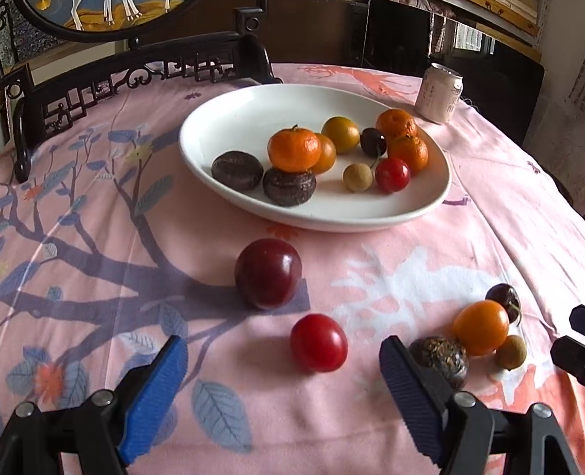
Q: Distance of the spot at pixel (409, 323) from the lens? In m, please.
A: 0.177 m
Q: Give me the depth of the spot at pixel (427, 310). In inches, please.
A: 7.3 in
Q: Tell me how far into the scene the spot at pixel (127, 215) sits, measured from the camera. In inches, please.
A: 8.5 in
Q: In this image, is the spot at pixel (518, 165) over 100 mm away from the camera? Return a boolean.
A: True
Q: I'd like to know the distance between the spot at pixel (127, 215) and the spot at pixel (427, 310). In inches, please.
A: 9.4 in
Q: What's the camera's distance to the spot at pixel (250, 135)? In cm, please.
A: 30.1 cm
